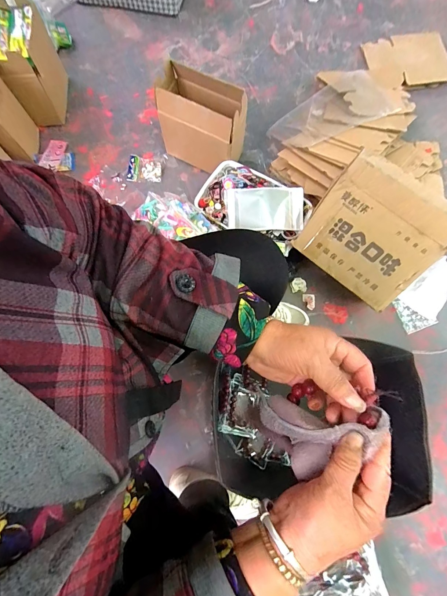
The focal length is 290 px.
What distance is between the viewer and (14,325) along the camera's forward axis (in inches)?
7.16

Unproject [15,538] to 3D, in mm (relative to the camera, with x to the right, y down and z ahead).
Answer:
(-118, 136, 159)

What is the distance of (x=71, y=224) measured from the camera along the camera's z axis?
0.802ft

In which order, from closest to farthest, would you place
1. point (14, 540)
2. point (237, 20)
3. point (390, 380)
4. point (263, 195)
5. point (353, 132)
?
1. point (14, 540)
2. point (390, 380)
3. point (263, 195)
4. point (353, 132)
5. point (237, 20)

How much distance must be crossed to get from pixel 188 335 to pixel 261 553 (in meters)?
0.19

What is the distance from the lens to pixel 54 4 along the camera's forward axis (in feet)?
3.67

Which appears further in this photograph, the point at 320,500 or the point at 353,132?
the point at 353,132

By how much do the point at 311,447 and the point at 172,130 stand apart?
877mm

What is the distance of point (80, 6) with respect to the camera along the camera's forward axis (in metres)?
1.10

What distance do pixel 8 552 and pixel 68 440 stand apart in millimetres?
59

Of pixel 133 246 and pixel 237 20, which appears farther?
pixel 237 20

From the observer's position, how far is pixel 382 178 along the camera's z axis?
649 millimetres

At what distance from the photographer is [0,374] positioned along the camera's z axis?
0.506 feet

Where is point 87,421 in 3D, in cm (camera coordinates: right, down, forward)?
(-10.2, 9.2, 21.3)

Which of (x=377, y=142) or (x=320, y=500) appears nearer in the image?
(x=320, y=500)

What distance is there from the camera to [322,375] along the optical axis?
26.2cm

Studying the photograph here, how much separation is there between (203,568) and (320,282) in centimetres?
73.4

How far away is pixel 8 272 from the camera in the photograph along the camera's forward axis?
0.616 ft

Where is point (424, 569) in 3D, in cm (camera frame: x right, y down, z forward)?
(46.6, 63.3, 68.4)

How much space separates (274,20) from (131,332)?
1.36 m

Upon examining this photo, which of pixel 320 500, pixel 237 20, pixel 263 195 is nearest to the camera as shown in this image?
pixel 320 500

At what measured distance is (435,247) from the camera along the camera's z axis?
2.144 feet

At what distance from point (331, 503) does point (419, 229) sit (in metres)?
0.63
